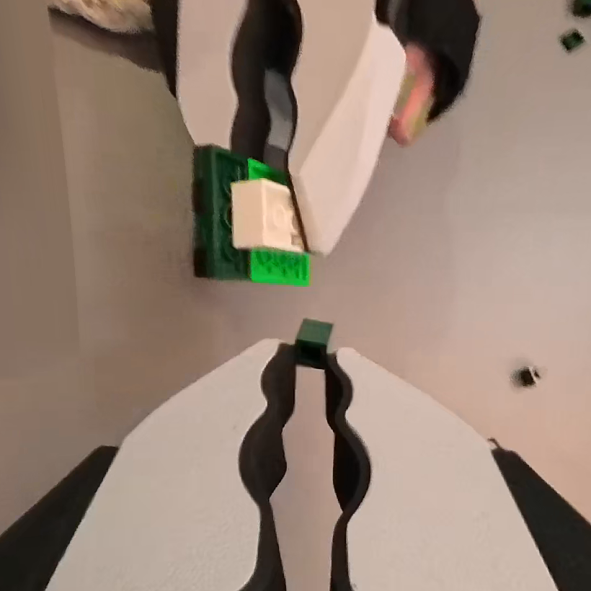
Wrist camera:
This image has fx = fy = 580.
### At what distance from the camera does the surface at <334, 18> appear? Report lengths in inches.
6.3 inches.

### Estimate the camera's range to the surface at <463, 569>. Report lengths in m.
0.069 metres.

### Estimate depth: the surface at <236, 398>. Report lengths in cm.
10.4 centimetres.

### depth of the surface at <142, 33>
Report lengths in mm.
287 millimetres.

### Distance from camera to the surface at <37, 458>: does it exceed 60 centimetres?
No.

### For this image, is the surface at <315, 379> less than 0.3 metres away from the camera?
Yes.

